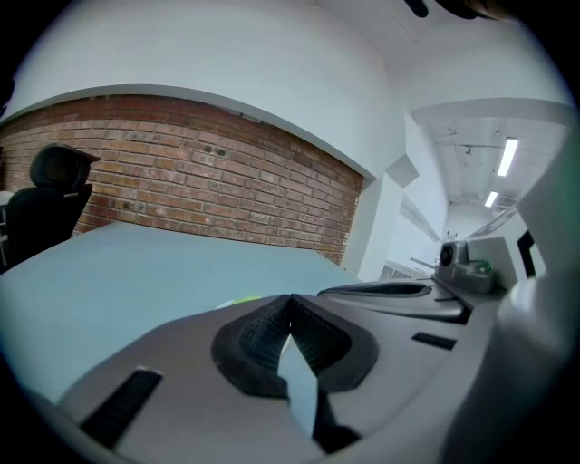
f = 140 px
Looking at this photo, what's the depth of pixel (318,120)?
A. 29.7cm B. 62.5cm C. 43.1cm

B. 62.5cm

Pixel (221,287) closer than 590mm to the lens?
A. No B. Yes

B. Yes

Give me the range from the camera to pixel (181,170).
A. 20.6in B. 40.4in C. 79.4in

A. 20.6in

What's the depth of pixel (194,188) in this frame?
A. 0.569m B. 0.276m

A. 0.569m

